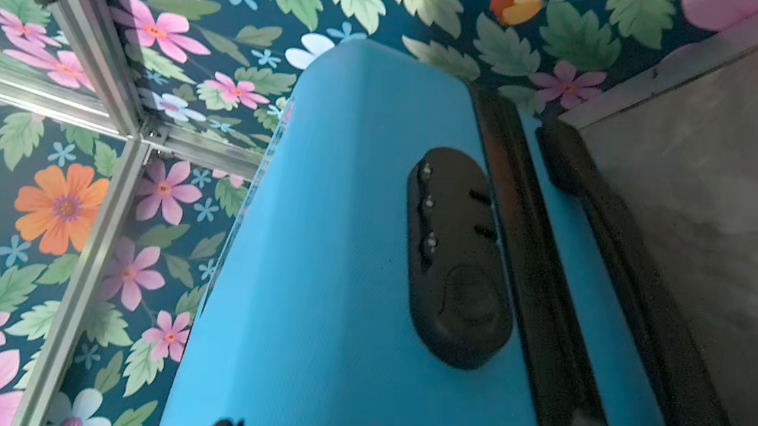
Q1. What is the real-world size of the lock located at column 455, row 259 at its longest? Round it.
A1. around 8 cm

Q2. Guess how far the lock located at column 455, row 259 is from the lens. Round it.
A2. around 16 cm

